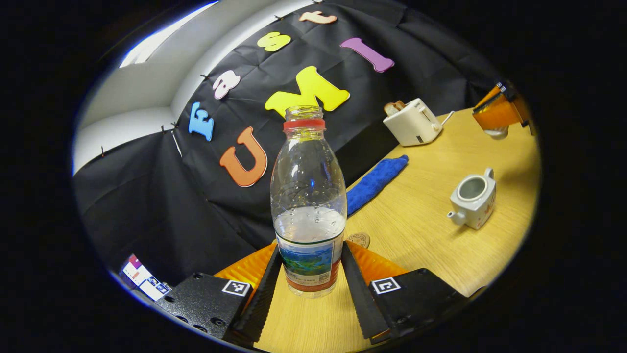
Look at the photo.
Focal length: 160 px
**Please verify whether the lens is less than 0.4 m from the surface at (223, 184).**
No.

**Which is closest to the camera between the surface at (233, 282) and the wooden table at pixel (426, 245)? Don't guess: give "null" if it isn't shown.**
The surface at (233, 282).

